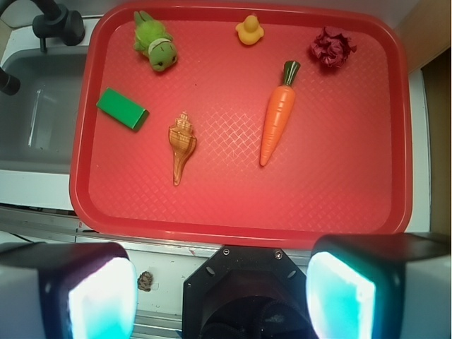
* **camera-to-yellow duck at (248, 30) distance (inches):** 11.4
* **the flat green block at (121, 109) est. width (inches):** 1.2
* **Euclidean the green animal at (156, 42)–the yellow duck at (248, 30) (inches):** 4.7
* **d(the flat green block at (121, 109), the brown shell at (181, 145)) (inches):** 3.6
